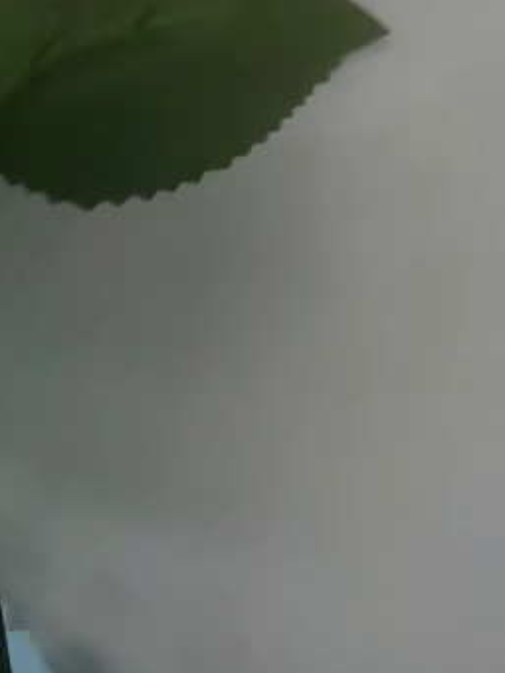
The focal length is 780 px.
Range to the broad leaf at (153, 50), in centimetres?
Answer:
17.1
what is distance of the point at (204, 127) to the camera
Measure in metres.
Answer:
0.178
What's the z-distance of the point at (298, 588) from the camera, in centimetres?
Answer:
18.4
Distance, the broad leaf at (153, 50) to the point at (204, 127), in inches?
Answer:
0.8
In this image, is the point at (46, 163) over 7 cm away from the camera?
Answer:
yes
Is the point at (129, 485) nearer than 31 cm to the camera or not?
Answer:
yes
